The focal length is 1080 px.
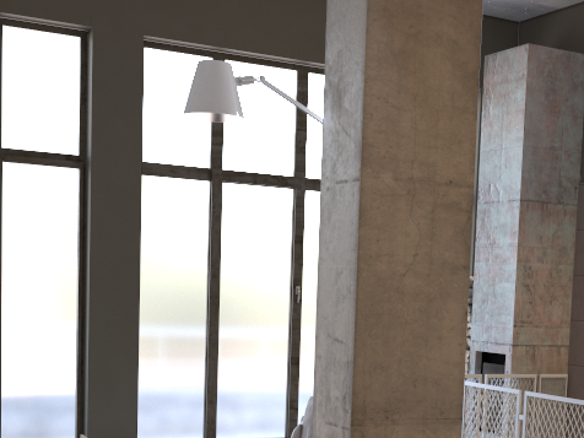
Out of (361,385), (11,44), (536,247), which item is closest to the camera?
(361,385)

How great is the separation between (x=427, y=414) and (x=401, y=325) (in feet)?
1.25

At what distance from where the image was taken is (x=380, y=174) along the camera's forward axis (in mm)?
4206

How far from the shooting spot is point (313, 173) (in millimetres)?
12246

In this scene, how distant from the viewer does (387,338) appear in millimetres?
4188

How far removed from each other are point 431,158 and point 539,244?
7.74 m

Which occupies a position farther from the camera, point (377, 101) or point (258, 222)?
point (258, 222)

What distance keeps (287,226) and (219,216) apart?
0.84 meters

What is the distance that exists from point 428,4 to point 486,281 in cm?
806

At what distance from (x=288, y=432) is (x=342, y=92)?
8.09 m

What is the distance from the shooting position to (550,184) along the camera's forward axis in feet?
38.8

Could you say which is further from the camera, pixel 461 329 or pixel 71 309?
pixel 71 309

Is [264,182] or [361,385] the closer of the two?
[361,385]

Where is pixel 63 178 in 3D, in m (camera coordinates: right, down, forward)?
(-2.24, -0.37, 11.07)

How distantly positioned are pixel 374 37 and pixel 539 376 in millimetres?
8154

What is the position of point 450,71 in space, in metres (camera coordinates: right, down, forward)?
(0.63, -0.57, 4.36)

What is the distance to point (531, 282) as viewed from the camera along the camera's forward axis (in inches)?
460

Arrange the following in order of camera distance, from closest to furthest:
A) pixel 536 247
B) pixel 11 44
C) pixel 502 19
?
pixel 11 44, pixel 536 247, pixel 502 19

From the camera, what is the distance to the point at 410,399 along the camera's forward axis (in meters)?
4.22

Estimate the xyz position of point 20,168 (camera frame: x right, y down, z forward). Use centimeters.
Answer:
(-261, -45, 1089)

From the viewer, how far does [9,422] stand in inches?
421

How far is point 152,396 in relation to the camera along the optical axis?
11332mm

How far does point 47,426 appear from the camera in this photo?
10853mm
